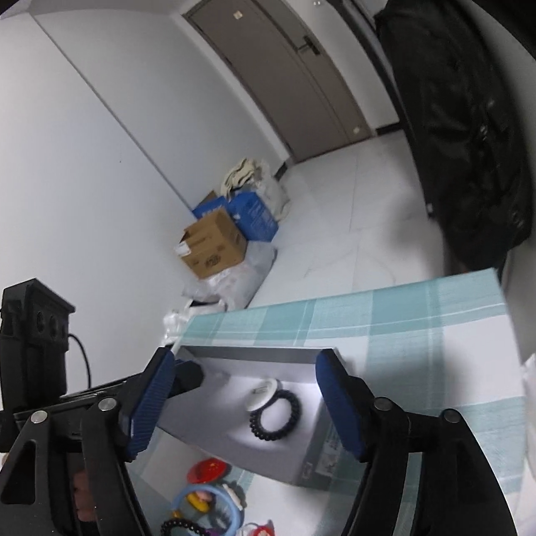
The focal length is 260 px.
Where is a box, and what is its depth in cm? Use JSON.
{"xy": [210, 246], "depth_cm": 112.0}
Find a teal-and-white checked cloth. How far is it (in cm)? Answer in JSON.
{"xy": [434, 345], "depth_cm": 16.8}
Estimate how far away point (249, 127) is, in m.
1.94
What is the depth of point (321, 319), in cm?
27.4
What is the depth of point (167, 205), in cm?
123.0
